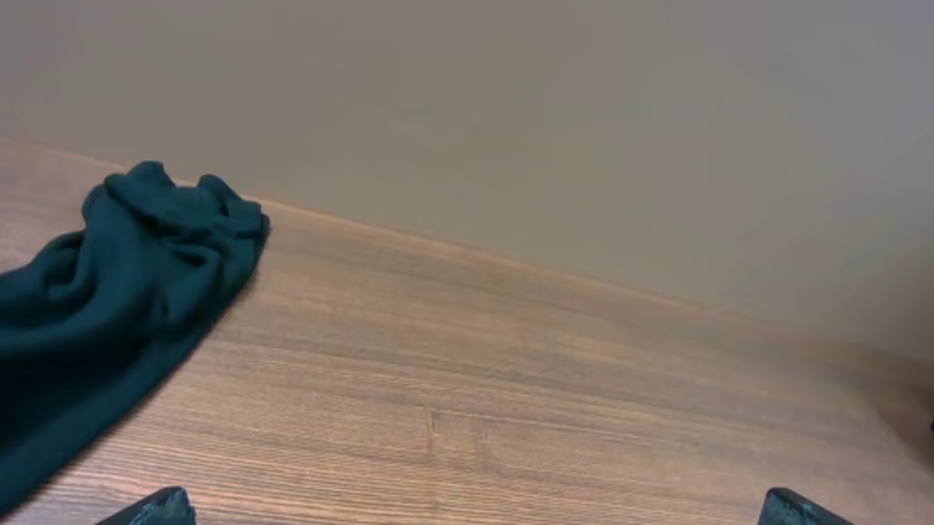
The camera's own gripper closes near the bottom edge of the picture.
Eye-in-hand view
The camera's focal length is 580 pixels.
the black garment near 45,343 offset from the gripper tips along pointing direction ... 16.9 cm.
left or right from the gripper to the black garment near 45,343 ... Left.
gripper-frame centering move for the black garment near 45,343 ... Left: 20.8 cm, down: 6.2 cm.
